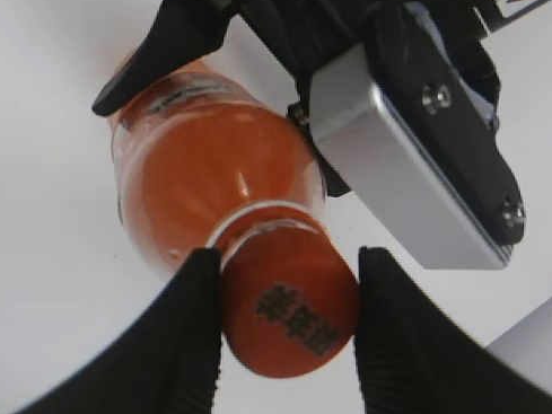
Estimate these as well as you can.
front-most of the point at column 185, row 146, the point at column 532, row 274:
The point at column 185, row 146
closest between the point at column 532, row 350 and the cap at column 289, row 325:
The cap at column 289, row 325
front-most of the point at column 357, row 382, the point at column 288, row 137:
The point at column 288, row 137
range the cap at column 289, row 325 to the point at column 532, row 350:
49.6 centimeters
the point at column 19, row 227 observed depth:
34.1 centimeters
